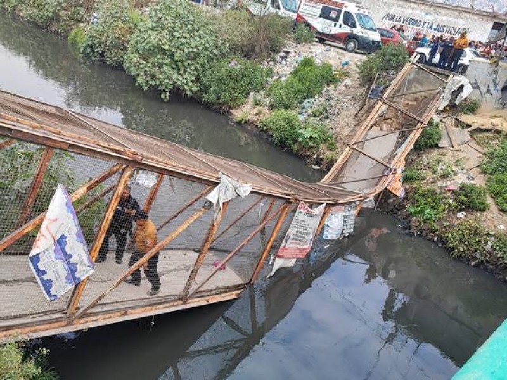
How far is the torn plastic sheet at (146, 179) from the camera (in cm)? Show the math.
Endpoints: (134, 175), (156, 182)
Actual size ≈ 24.6 cm
Size in the image = √((156 − 134)² + (182 − 175)²) = 23 px
Focal length ≈ 430 px
Distance from the camera = focal length × actual size / size in the image = 430 × 24.6 / 23 = 459.9 cm
